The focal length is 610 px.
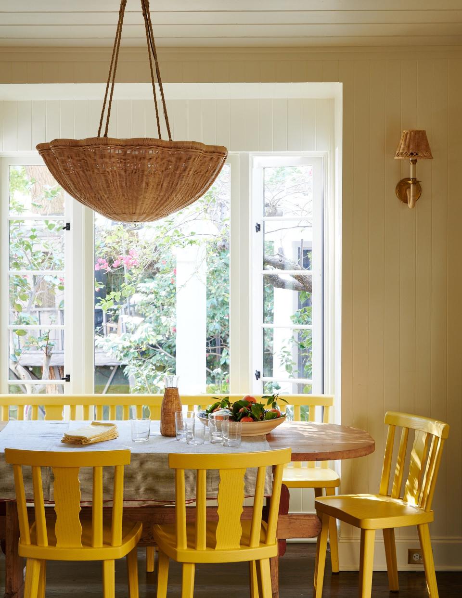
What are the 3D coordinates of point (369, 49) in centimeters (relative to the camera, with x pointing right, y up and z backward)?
(71, 128, -314)

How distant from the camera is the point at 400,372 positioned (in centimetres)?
315

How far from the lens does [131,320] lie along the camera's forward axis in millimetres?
3652

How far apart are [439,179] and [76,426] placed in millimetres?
2167

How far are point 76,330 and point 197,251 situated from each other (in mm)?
854

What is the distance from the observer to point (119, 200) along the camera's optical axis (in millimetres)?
2107

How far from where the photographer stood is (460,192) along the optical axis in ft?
10.3

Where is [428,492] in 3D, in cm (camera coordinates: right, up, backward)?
(85, -83, -264)

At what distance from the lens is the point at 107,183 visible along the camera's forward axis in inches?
80.0

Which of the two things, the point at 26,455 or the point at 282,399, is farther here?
the point at 282,399

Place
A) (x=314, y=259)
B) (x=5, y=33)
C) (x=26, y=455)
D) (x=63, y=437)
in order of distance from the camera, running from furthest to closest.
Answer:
(x=314, y=259)
(x=5, y=33)
(x=63, y=437)
(x=26, y=455)

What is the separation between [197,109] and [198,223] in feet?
2.16

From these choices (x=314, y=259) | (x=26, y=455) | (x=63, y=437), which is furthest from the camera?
(x=314, y=259)

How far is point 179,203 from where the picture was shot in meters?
2.22

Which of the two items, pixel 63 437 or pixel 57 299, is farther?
pixel 57 299

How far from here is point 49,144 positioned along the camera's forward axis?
6.69ft

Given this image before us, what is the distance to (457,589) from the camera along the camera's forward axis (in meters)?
2.89

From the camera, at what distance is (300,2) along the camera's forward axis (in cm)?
270

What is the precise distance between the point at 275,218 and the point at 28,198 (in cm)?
147

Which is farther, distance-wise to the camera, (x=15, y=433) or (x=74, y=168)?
(x=15, y=433)

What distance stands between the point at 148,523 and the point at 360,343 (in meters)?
1.37

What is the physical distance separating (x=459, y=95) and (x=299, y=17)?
3.07ft

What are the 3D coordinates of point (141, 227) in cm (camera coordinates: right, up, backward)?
(-53, 43, -365)
